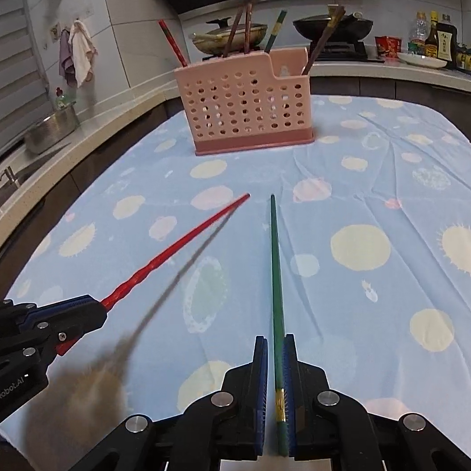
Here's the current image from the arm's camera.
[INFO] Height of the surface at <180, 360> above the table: 0.000 m.
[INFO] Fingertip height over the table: 0.041 m.
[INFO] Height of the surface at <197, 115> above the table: 0.064 m.
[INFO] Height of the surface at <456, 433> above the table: 0.000 m.
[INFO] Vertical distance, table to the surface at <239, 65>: 0.129 m.
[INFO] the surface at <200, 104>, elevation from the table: 0.081 m.
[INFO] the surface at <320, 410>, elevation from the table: 0.080 m.
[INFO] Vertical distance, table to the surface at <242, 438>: 0.085 m.
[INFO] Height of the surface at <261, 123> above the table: 0.036 m.
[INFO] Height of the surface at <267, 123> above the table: 0.035 m.
